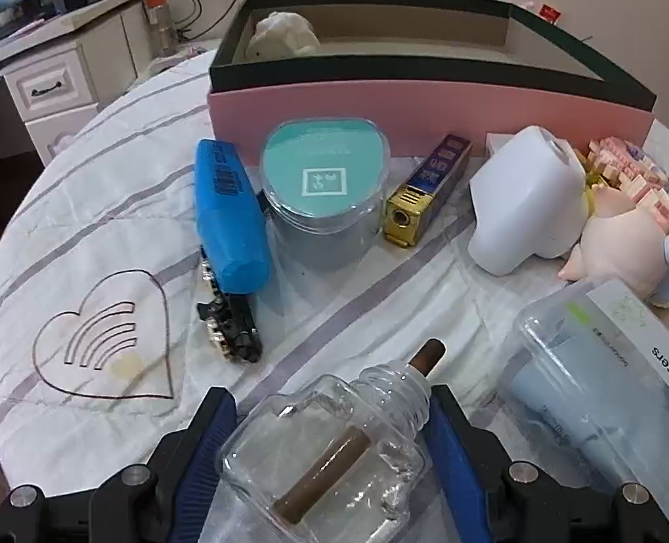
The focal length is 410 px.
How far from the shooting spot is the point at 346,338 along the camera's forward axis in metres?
0.137

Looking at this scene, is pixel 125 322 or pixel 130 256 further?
pixel 130 256

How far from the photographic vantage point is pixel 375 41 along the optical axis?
353mm

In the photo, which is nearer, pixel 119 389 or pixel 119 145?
pixel 119 389

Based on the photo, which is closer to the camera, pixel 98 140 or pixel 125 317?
pixel 125 317

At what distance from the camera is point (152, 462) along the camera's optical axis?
0.078 metres

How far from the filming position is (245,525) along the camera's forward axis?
95 millimetres

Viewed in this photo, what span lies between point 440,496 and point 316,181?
114mm

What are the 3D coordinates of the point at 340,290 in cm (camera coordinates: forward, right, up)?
(15.2, 0.2, -0.7)

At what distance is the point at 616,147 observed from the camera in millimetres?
197

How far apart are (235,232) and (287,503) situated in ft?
0.294

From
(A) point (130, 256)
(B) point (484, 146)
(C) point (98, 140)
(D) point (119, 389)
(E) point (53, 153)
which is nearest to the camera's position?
(D) point (119, 389)

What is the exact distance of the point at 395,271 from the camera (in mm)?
159

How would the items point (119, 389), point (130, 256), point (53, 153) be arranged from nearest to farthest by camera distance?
point (119, 389), point (130, 256), point (53, 153)

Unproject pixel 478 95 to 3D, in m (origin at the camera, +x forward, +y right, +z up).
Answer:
(0.191, 0.076, 0.094)

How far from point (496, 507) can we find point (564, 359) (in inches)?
1.98

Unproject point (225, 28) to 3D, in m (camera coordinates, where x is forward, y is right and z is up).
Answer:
(1.204, -0.376, 0.863)

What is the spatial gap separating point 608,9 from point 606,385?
1723mm

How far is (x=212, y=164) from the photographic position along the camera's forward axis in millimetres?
171

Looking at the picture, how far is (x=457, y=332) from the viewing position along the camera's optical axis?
0.139 m

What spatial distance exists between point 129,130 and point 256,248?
0.601ft

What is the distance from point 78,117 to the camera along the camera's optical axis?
900 millimetres

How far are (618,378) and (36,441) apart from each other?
0.192 m
